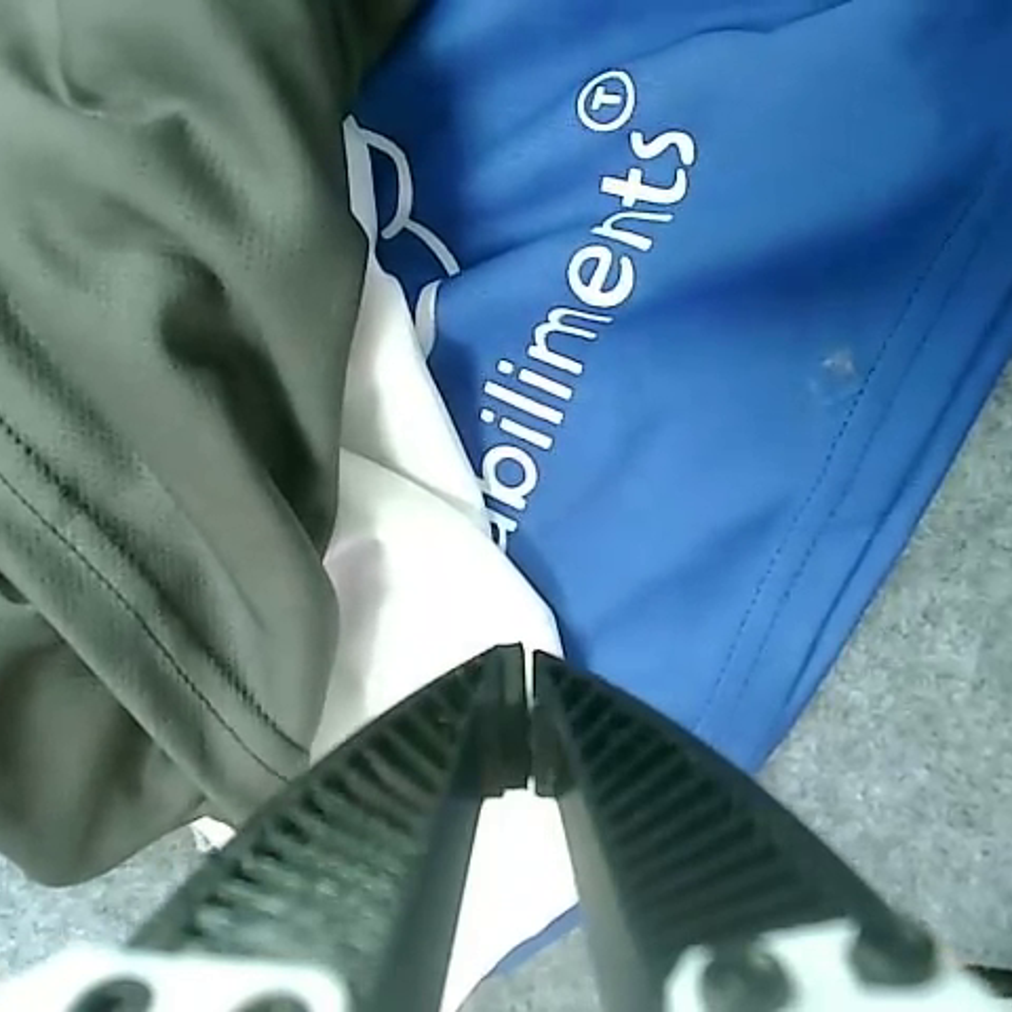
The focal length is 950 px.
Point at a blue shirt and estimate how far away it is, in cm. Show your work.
Pixel: (751, 315)
Edge pixels: (395, 53), (983, 397)
Apparent size = sqrt((983 - 395)^2 + (397 - 53)^2) = 681 px
True size ≈ 14.1 cm
Distance from the camera = focal length * true size / apparent size = 950 * 14.1 / 681 = 19.7 cm
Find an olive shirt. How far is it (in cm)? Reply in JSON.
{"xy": [79, 378], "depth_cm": 16.7}
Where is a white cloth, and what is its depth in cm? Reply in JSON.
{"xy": [403, 570], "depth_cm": 21.1}
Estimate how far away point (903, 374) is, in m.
0.20
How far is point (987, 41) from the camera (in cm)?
17.4
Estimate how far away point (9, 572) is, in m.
0.17
